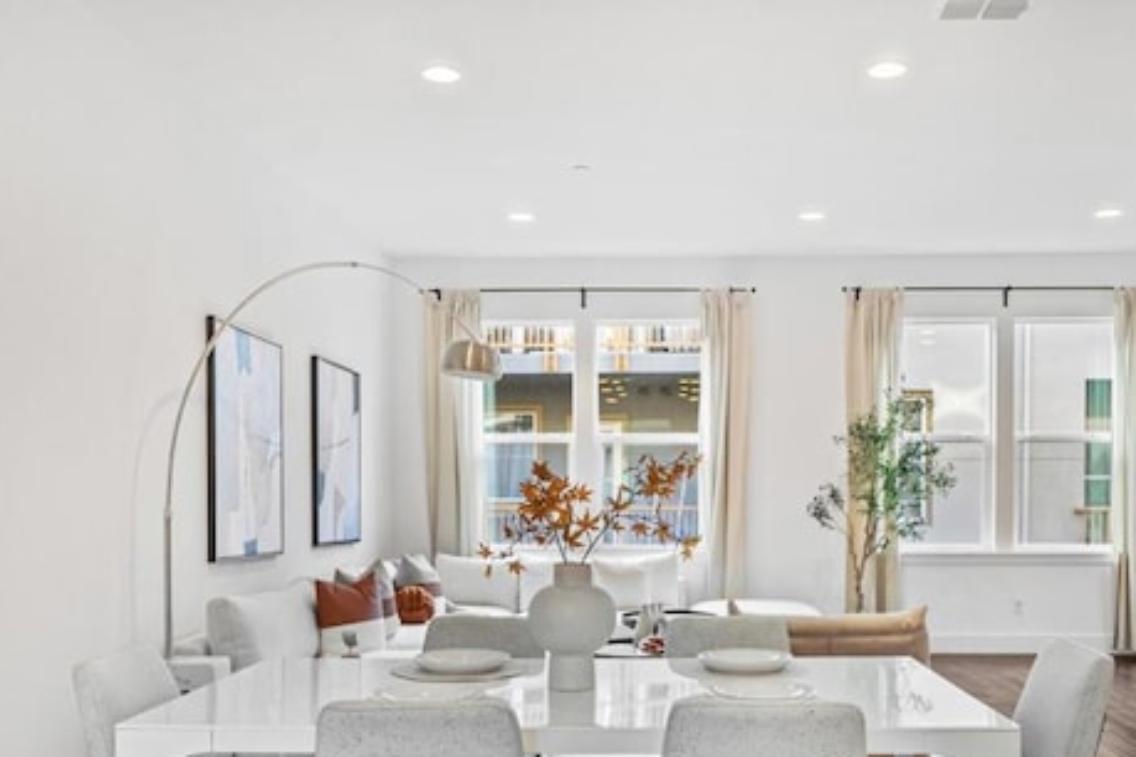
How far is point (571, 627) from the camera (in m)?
2.547
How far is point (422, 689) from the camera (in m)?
2.458
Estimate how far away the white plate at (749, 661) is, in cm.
269.5
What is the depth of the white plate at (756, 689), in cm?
246.9
